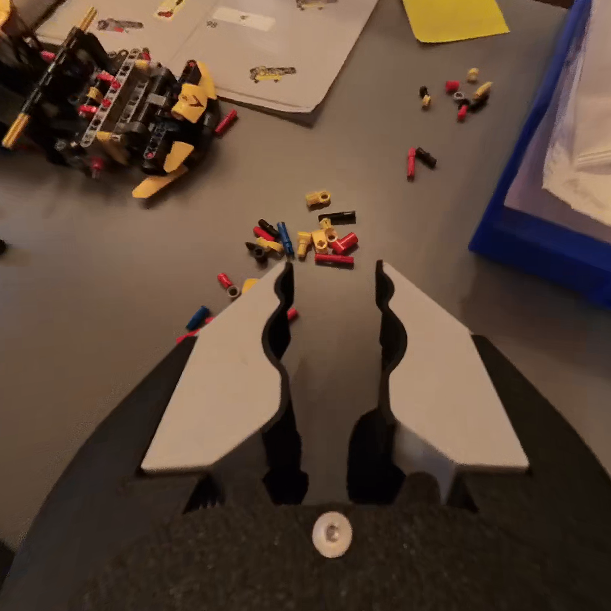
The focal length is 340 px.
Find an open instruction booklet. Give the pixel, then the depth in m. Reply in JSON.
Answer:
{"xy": [241, 6], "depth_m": 0.295}

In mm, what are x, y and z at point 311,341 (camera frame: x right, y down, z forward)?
(5, 20, 193)

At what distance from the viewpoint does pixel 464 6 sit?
269 mm

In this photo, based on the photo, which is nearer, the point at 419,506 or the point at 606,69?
the point at 419,506

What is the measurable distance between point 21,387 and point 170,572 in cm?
20.6

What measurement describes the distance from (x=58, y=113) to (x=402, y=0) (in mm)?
286

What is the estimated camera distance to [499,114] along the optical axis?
0.760 ft

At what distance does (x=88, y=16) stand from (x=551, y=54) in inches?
13.39

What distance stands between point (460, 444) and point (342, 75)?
285mm

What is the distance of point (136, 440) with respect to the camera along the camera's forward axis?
0.233 ft

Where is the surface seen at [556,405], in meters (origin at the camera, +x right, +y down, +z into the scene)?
(0.133, 0.053, 0.166)

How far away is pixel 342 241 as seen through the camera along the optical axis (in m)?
0.204

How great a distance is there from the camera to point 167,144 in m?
0.229

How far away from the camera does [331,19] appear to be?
0.279 metres

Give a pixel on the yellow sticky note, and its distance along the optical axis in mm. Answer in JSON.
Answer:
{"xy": [451, 6], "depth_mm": 270}

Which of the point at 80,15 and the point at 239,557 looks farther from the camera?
the point at 80,15

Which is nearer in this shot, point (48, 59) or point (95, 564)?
point (95, 564)

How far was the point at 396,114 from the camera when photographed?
24.1 centimetres

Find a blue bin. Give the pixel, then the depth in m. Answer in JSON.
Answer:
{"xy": [590, 246], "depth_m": 0.140}

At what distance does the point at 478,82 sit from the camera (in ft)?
0.797
